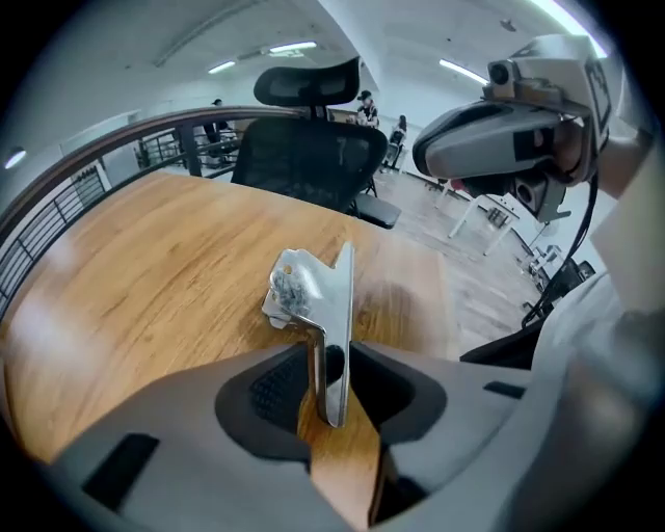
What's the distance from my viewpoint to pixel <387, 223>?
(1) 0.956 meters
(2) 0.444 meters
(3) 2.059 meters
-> (1) 0.956 meters
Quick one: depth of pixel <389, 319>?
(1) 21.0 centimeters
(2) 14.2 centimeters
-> (2) 14.2 centimeters
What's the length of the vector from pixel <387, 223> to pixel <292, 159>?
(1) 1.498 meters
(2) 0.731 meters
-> (2) 0.731 meters
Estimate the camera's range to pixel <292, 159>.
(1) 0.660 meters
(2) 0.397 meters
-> (2) 0.397 meters
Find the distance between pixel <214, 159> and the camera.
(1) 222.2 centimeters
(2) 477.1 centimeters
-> (1) 222.2 centimeters
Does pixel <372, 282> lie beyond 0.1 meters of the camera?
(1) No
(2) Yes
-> (2) Yes
